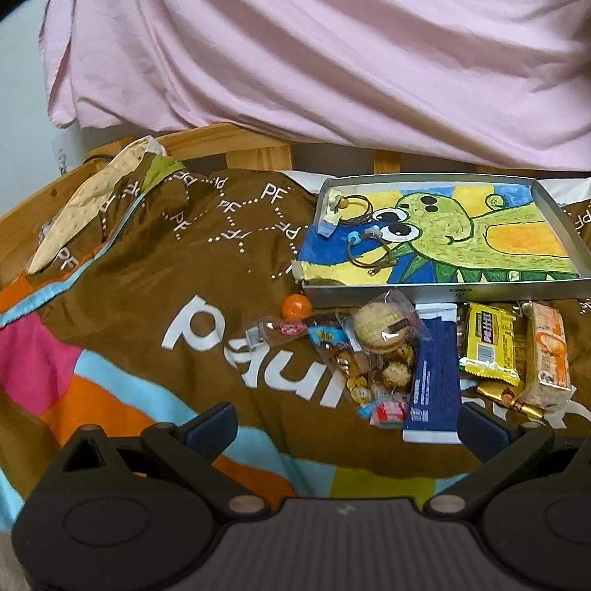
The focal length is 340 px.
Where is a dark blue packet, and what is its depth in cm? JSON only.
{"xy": [432, 379], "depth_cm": 27.3}
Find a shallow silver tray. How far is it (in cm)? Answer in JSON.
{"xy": [451, 292], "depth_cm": 34.7}
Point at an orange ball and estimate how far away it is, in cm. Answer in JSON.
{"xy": [295, 306], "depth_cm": 35.8}
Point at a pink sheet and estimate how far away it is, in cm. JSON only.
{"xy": [344, 69], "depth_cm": 40.5}
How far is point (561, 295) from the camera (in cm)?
34.0
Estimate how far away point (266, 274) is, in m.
0.397
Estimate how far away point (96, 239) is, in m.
0.331
